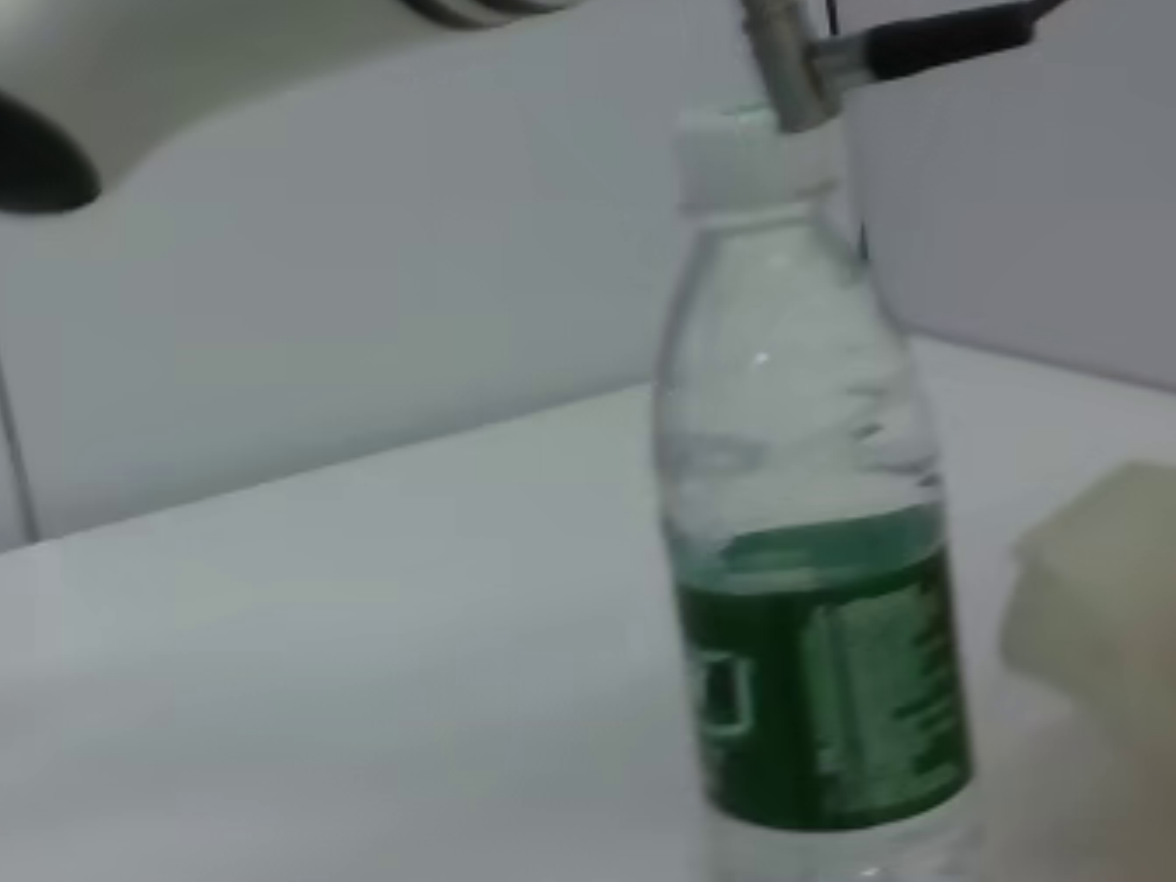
The real-world distance between the cap at pixel (743,162) and the bottle at pixel (799,474) is approximately 64 millimetres.
In reality, the cap at pixel (743,162) is 21 millimetres wide.
Along its longest axis, the cap at pixel (743,162) measures 33 millimetres.
